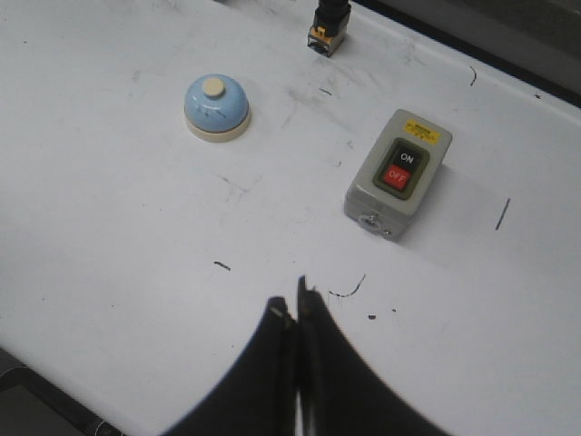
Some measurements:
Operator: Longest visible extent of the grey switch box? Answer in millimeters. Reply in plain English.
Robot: About 107 mm.
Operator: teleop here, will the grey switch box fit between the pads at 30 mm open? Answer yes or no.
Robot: No
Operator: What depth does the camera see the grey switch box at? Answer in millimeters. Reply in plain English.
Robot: It's roughly 357 mm from the lens.
